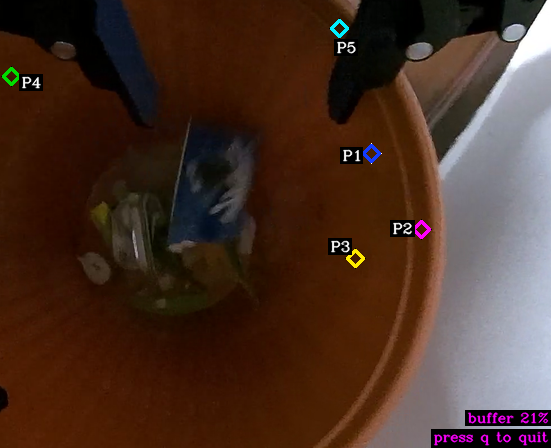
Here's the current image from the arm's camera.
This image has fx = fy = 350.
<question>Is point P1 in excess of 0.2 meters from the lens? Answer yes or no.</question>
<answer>No.</answer>
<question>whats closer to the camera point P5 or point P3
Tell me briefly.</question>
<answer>It's point P5.</answer>
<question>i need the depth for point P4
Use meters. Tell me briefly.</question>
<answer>It's 0.135 meters away.</answer>
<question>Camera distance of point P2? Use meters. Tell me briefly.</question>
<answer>Roughly 0.123 meters.</answer>
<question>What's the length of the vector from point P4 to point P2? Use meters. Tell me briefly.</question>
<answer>The distance is about 0.215 meters.</answer>
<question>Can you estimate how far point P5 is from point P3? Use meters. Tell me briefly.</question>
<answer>The distance is about 0.099 meters.</answer>
